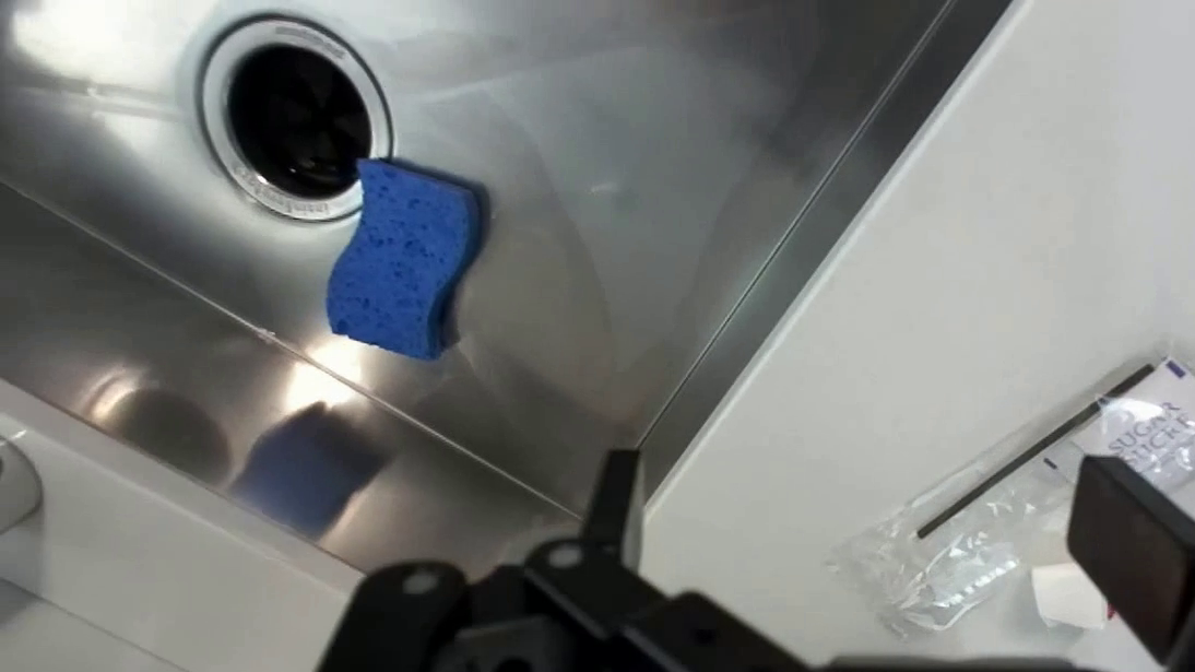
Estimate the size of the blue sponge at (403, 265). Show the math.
Actual size ≈ 11.7 cm
Endpoints: (384, 348), (427, 170)
Apparent size = √((427 - 384)² + (348 - 170)²) = 183 px
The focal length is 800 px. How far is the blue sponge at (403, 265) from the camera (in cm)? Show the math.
Distance = focal length × actual size / apparent size = 800 × 11.7 / 183 = 51.1 cm
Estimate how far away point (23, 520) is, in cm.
41.0
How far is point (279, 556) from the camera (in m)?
0.41
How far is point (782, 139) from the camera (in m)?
0.45
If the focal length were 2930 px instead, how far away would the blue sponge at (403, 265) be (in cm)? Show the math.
Distance = focal length × actual size / apparent size = 2930 × 11.7 / 183 = 187.3 cm
